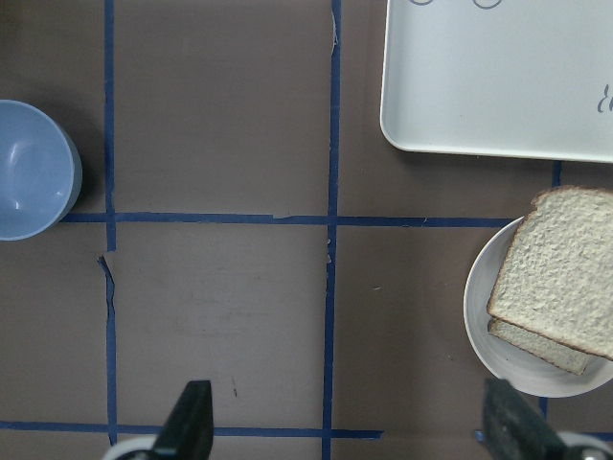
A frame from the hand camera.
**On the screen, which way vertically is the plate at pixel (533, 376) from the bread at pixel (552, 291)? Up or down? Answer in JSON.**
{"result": "down"}

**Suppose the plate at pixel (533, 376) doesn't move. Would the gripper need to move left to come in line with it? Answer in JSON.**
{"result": false}

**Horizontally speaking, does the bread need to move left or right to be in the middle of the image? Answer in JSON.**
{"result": "left"}

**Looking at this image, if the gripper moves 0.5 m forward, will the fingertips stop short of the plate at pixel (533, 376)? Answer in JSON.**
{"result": false}

